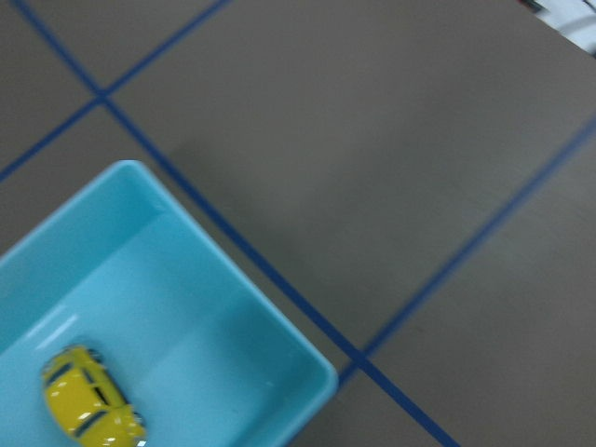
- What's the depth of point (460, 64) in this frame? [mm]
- Approximately 451 millimetres.
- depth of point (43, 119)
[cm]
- The depth is 46.2 centimetres.
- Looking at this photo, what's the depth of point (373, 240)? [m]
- 0.409 metres, roughly.
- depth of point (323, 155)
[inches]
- That's 17.0 inches.
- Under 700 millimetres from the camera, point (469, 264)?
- yes
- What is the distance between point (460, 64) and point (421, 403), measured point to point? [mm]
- The distance is about 338 millimetres.
